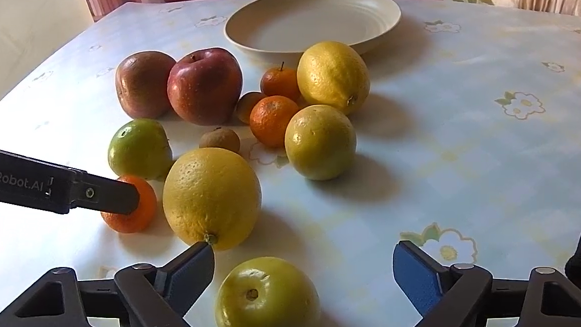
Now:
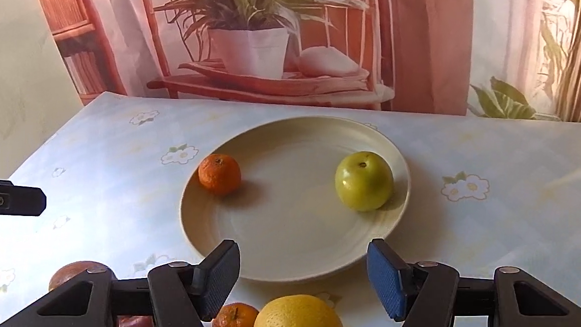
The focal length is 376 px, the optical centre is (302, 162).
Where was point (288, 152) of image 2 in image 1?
[305, 9]
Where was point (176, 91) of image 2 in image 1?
hidden
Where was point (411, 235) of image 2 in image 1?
[405, 45]
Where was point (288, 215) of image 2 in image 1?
[310, 37]
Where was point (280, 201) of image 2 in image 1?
[303, 31]
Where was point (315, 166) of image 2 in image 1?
[328, 14]
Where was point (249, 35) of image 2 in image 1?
out of view
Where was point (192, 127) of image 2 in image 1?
[219, 7]
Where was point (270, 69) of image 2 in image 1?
out of view
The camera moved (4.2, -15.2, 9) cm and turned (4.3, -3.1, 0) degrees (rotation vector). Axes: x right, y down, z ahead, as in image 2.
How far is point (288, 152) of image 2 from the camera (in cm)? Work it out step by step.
In image 1: (305, 9)
Lens distortion: too large to triangulate
Estimated depth ≈ 37.6 cm
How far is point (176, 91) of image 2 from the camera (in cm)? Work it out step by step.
In image 1: hidden, so can't triangulate
Estimated depth ≈ 69.1 cm
